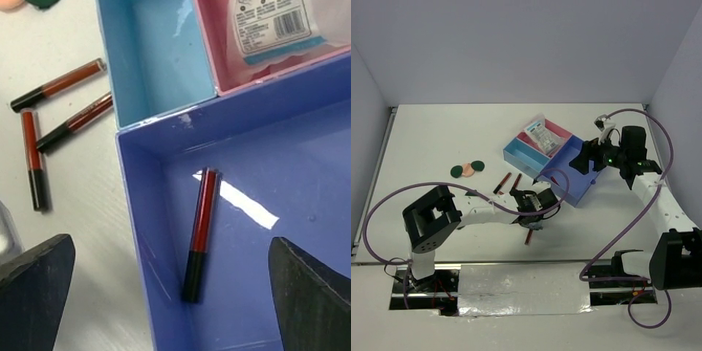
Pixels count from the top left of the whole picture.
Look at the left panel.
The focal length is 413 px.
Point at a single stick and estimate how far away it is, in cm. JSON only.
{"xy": [198, 236], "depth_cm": 31.3}
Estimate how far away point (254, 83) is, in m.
0.260
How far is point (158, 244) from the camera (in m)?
0.296
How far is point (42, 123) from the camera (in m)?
0.402
